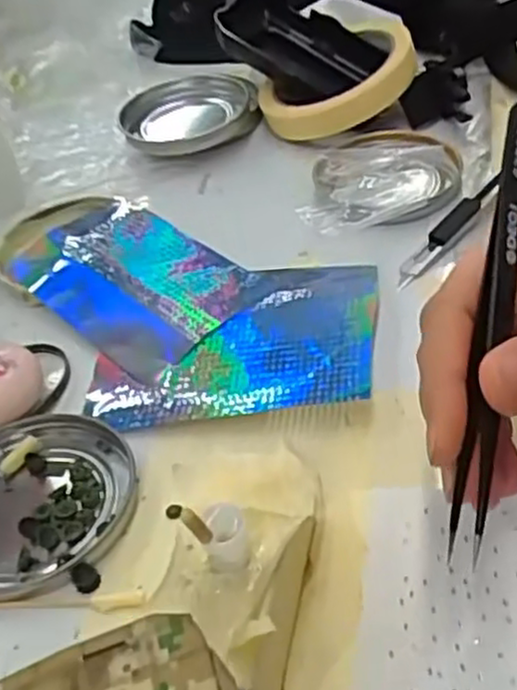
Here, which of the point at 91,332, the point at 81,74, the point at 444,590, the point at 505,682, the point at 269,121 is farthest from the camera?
the point at 81,74

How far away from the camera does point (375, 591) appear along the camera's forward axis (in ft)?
0.753

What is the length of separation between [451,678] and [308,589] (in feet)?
0.180

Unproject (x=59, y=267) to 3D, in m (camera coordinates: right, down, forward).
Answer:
(-0.094, -0.035, 0.382)

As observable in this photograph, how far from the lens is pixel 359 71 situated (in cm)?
47.7

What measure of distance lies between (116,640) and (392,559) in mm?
128

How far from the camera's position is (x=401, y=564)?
235 mm

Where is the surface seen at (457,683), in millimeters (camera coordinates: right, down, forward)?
(58, 100, 201)

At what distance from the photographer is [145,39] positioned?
58.0 centimetres

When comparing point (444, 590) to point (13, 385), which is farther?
point (13, 385)

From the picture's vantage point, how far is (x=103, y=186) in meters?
0.447

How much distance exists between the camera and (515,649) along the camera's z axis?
0.671 ft

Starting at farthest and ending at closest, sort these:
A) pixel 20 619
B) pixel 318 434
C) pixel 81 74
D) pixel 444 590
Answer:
1. pixel 81 74
2. pixel 318 434
3. pixel 20 619
4. pixel 444 590

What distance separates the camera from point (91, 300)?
0.365 meters

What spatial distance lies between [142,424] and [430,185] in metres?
0.209

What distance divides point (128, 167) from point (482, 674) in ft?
1.183

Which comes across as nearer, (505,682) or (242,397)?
(505,682)

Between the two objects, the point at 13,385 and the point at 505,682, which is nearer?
the point at 505,682

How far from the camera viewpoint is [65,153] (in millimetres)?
503

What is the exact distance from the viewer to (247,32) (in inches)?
19.49

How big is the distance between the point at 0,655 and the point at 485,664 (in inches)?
6.12

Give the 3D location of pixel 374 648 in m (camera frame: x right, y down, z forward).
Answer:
(0.036, 0.094, 0.214)

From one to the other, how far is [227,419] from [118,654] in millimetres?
166
